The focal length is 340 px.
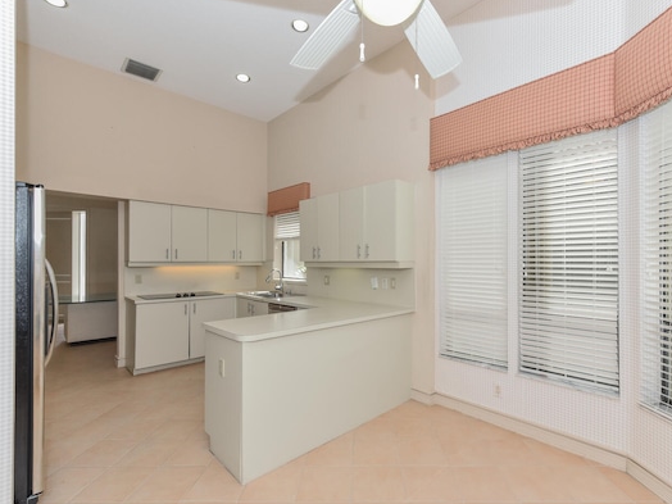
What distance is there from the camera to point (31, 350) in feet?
6.15

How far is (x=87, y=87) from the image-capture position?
3.94 meters

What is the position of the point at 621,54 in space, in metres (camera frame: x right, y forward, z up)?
(1.74, 1.96, 1.20)

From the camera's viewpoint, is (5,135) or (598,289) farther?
(598,289)

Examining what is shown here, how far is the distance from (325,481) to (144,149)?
4131mm

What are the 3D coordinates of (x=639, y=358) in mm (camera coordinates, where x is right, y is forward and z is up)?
(1838, 1923, -644)

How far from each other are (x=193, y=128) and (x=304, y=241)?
2.25m

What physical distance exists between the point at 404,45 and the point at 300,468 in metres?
3.59

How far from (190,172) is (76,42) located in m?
1.62

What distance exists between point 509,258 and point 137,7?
3641 mm

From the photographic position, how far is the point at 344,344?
261cm

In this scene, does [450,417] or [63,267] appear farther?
[63,267]

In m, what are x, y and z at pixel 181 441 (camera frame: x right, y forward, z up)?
(-1.12, 2.55, -1.39)

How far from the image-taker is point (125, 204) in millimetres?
4300

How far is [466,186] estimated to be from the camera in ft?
9.39

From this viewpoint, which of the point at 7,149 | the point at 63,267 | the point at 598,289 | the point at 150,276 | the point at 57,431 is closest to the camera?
the point at 7,149

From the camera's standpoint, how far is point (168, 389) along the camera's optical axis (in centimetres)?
359

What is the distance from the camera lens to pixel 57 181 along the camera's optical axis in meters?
3.75

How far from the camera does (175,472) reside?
2176 mm

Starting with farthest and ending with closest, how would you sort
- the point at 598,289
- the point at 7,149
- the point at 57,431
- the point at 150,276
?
the point at 150,276
the point at 57,431
the point at 598,289
the point at 7,149

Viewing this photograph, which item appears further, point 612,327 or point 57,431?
point 57,431

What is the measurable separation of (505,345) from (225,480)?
2168mm

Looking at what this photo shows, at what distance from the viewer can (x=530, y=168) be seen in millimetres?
2458
